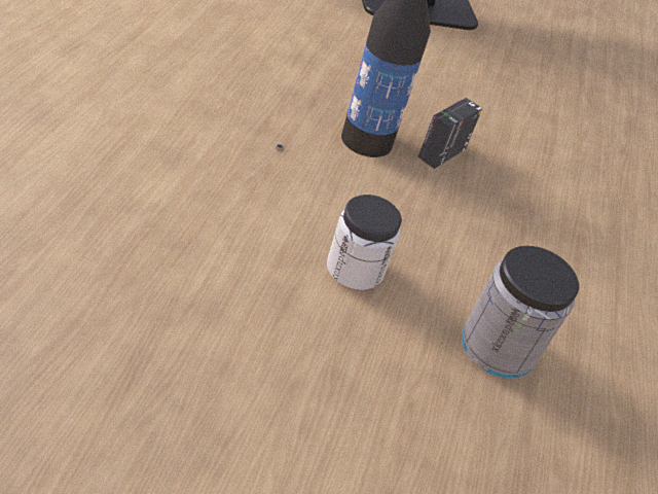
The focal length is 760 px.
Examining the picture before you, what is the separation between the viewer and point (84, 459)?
67.0cm

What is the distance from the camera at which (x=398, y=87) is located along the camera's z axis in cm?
98.9

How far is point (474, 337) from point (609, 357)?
0.186 metres

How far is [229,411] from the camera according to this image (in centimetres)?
73.4

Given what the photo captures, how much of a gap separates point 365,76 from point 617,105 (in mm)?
557

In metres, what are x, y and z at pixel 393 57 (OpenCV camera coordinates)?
(0.081, -0.238, 0.956)

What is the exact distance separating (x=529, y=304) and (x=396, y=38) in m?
0.383

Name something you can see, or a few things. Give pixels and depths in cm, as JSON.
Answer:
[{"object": "box", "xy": [449, 132], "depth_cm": 103.5}, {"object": "jar", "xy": [519, 311], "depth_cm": 75.8}]

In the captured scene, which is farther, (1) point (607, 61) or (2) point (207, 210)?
(1) point (607, 61)

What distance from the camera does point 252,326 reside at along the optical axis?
0.812 meters

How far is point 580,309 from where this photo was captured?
93.6 cm

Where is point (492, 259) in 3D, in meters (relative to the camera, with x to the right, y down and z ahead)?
(0.209, 0.016, 0.967)

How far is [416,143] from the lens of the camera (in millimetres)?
1113

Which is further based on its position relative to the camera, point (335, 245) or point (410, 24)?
point (410, 24)

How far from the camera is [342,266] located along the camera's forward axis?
33.78 inches

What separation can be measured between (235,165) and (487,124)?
0.428 meters

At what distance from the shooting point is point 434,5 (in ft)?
4.665

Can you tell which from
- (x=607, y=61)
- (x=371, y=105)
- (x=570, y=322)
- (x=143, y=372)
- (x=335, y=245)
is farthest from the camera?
(x=607, y=61)
